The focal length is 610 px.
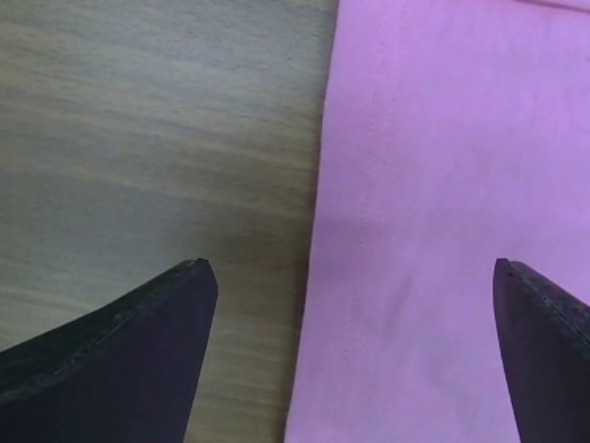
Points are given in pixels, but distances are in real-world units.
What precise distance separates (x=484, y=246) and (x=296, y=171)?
68 millimetres

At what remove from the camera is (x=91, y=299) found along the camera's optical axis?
205 mm

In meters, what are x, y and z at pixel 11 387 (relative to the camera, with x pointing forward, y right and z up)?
(0.081, -0.035, -0.020)

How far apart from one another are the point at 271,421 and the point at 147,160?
0.316 feet

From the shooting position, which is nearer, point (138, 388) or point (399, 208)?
point (138, 388)

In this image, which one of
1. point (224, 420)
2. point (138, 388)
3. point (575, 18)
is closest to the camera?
point (138, 388)

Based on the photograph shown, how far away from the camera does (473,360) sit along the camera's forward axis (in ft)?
0.688

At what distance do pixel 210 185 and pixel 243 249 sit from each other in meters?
0.023

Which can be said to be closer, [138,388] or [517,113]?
[138,388]

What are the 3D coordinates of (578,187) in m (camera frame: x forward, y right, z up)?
(0.200, 0.097, 0.012)

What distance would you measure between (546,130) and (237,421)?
0.144 m

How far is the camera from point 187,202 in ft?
0.659

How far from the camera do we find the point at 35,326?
0.678 ft

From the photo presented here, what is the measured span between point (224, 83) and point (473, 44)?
0.081 m

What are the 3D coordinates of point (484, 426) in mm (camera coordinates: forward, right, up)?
(214, 68, -74)

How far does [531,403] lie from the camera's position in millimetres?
111

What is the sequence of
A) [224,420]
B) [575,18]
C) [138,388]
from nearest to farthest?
[138,388] < [575,18] < [224,420]

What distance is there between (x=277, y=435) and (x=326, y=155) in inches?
3.82

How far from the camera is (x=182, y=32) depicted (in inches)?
7.58

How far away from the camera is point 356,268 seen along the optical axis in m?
0.204

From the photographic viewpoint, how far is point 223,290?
0.673 ft

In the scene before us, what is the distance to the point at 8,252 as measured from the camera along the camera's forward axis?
203 mm
